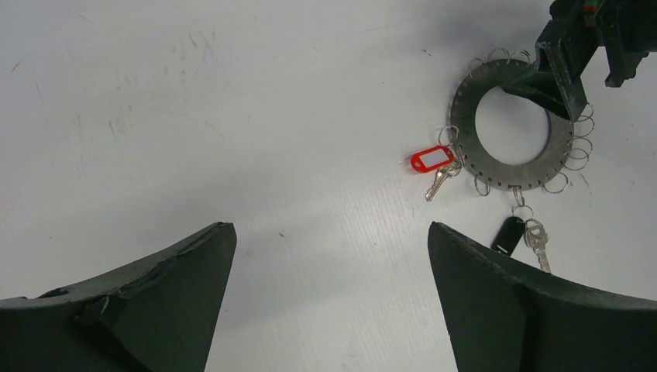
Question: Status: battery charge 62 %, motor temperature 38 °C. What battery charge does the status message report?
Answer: The reported battery charge is 62 %.

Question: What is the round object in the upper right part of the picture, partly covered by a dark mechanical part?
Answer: It is a flat, dark grey ring with small metal loops attached around its outer edge.

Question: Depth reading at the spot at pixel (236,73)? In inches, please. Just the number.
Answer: 12.8

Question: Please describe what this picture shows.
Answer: A dark grey ring edged with small metal loops lies on a scuffed white surface with tagged keys beside it, while dark gripper parts are visible at the bottom and upper right.

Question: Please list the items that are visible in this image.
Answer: Grey ring, metal loops, keys, red tag, black tag, gripper parts, white surface

